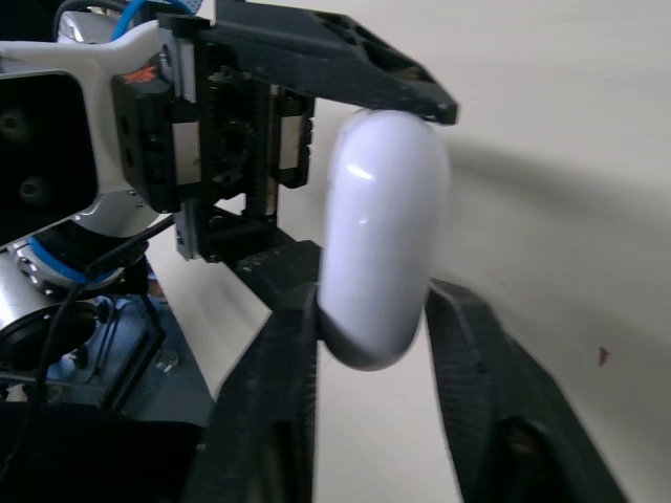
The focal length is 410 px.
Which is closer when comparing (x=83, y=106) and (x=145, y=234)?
(x=83, y=106)

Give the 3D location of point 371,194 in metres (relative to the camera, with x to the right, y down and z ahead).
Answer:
(0.006, -0.010, 0.070)

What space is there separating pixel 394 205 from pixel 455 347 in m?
0.03

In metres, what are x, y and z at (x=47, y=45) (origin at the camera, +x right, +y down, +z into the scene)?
(-0.085, -0.061, 0.119)

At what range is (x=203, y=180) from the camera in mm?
132

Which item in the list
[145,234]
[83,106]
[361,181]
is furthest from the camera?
[145,234]

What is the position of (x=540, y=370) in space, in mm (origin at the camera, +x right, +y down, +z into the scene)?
(33, 19, 66)

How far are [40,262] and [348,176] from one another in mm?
257

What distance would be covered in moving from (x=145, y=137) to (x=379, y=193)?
8.6 centimetres

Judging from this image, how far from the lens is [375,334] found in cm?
7.8

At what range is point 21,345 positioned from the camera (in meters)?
0.26

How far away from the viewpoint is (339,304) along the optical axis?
0.255ft

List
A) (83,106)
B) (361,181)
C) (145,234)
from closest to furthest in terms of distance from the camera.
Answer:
(361,181) → (83,106) → (145,234)

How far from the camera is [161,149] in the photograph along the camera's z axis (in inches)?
4.86

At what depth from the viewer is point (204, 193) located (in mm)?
135

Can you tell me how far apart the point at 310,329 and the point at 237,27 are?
0.08 m

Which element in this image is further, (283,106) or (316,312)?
(283,106)

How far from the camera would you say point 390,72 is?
0.08 meters

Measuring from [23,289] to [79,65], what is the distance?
0.20 m

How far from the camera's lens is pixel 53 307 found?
266mm

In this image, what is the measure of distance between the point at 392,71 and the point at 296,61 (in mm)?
23

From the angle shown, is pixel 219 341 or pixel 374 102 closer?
pixel 374 102

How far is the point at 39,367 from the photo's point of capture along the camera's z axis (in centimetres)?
27.5
